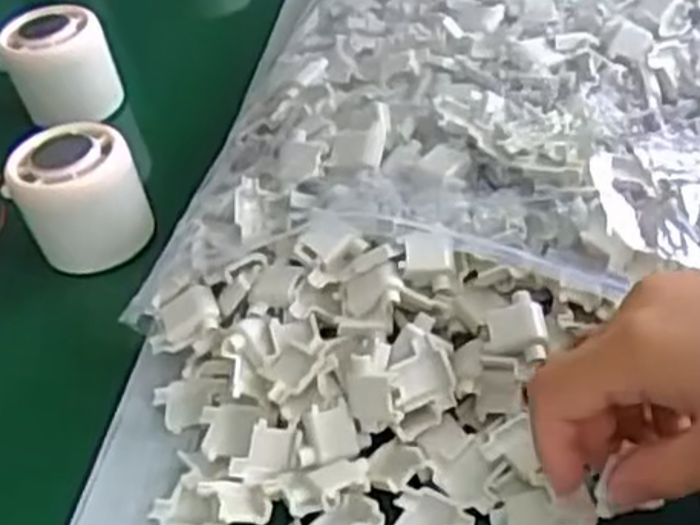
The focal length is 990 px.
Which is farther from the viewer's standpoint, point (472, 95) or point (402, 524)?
point (472, 95)

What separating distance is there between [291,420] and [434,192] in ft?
0.36

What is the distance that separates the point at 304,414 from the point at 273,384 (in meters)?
0.02

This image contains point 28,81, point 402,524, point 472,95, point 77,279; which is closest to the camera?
point 402,524

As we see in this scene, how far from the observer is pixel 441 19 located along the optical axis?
0.51m

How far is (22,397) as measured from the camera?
1.707 ft

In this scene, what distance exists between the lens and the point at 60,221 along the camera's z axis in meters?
0.49

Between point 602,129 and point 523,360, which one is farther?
point 602,129

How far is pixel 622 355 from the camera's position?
0.30 meters

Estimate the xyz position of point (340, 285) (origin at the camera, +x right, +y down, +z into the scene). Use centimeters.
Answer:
(-0.3, 0.9, 41.4)

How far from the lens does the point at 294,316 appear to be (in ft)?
1.37

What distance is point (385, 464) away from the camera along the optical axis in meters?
0.38

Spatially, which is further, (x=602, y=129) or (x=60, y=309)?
(x=60, y=309)

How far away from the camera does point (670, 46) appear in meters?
0.47

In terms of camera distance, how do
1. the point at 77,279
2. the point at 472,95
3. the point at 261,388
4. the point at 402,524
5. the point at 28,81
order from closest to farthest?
the point at 402,524
the point at 261,388
the point at 472,95
the point at 77,279
the point at 28,81

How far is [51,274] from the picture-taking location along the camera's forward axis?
517mm

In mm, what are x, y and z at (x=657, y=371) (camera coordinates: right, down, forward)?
(94, 33, 295)

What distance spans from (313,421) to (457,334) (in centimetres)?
7.0

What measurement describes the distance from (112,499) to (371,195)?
0.16 metres

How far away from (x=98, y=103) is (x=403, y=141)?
24.0cm

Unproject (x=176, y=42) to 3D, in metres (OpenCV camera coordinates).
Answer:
(-0.230, -0.301, 1.396)

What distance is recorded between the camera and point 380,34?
1.687 feet

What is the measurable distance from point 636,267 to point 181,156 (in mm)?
1293
